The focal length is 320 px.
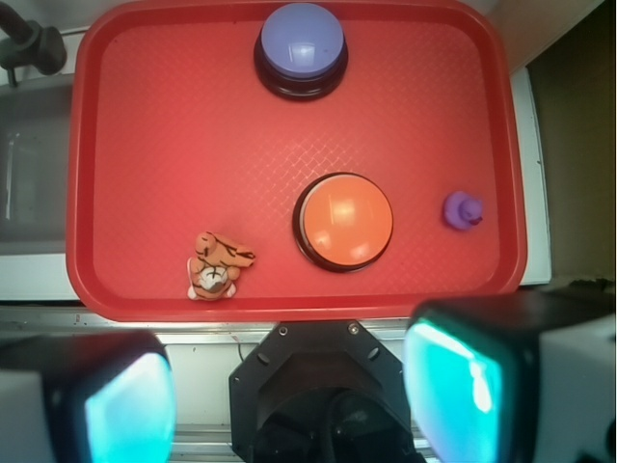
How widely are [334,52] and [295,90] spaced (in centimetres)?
4.5

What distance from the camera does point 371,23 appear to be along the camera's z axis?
30.3 cm

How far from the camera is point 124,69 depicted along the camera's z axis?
296 millimetres

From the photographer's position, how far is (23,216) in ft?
0.937

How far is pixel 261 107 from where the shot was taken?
294 mm

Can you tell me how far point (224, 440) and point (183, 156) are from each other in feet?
0.842

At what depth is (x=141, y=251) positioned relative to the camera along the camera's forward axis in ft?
0.927

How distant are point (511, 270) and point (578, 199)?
8.8 cm

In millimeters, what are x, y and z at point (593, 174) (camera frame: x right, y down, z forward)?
(256, -53, 246)

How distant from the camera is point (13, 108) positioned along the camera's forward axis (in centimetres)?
29.2

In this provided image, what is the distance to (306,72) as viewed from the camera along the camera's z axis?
262mm

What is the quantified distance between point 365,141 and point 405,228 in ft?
0.288

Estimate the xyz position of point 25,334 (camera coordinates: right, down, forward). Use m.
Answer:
(-0.252, 0.092, 0.277)

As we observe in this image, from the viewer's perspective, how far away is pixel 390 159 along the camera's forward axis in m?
0.292

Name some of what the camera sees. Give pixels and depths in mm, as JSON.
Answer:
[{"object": "small tiger plush", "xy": [218, 266], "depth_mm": 266}, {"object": "tiny purple duck", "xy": [463, 210], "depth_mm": 277}]
